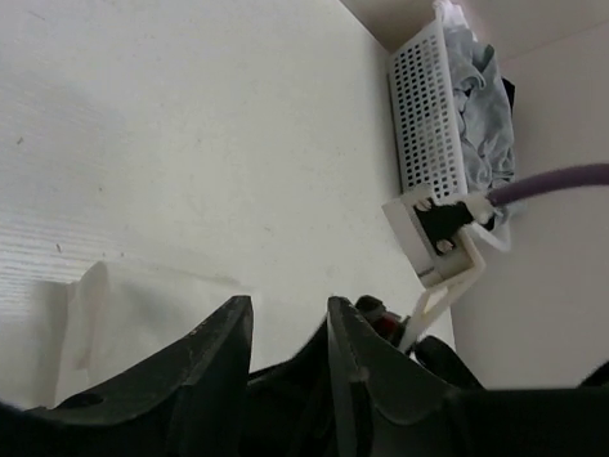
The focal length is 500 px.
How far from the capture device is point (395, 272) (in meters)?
0.683

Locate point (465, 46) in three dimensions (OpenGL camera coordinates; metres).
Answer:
(0.242, 0.272, -0.764)

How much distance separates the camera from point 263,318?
433 mm

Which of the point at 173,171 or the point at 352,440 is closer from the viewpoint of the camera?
the point at 352,440

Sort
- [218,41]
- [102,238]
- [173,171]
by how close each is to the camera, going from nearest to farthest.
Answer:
[102,238]
[173,171]
[218,41]

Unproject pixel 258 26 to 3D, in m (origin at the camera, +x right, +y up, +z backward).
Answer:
(-0.048, 0.208, -0.525)

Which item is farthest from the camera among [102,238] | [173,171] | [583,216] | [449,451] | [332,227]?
[583,216]

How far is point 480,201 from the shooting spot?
21.5 centimetres

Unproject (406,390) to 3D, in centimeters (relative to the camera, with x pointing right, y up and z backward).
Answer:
(1.6, -2.5, -7.7)

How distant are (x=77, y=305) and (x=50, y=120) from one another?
0.114m

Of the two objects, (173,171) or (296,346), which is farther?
(296,346)

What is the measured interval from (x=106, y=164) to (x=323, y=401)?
0.738ft

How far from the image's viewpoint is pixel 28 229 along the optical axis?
11.09 inches

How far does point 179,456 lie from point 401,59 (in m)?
0.793

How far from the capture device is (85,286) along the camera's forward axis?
0.992 ft

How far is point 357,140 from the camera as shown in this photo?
0.666m

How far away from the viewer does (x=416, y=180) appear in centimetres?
73.0

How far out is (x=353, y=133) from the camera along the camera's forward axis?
2.163 feet

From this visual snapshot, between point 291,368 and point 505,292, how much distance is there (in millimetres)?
738

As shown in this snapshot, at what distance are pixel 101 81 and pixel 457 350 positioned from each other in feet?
2.409

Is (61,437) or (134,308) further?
(134,308)

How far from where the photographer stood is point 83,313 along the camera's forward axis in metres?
0.296

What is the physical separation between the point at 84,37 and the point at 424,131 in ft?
1.663
